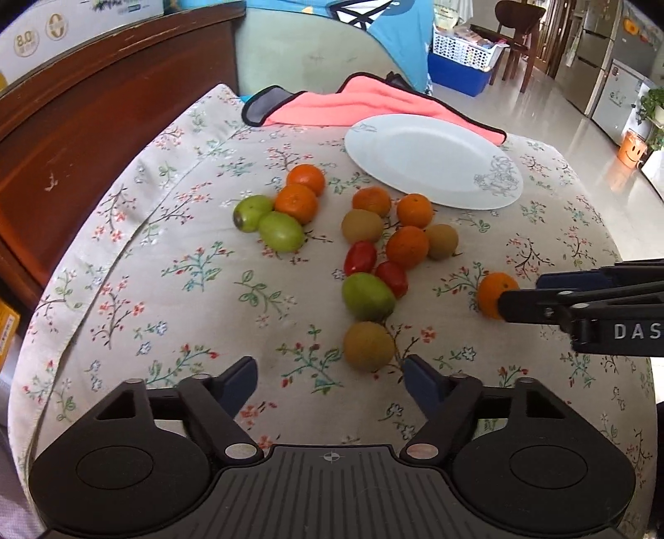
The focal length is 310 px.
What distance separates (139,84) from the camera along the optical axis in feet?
0.752

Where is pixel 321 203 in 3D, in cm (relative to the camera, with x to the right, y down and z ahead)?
(-1.0, -7.2, 26.1)

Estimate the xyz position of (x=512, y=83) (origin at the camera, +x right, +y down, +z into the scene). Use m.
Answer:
(1.545, -1.746, 1.895)

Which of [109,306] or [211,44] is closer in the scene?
[109,306]

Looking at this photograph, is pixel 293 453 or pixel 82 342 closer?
pixel 293 453

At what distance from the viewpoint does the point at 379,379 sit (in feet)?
0.579

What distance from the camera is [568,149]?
1230mm

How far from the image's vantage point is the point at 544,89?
2110 mm

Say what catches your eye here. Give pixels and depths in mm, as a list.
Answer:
- green fruit (367, 296): 184 mm
- empty white plate (435, 161): 314 mm
- dark wooden board (103, 103): 194 mm

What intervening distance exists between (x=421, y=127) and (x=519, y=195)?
164 mm

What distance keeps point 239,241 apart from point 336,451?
20.0 cm

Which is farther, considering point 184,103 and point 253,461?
point 184,103

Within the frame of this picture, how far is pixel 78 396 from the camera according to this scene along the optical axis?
0.497ft

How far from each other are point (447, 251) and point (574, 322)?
0.420 ft

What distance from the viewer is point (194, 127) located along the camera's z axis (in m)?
0.313

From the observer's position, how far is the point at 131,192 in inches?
9.42

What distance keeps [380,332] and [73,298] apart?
235mm

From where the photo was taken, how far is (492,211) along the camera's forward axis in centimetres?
27.2
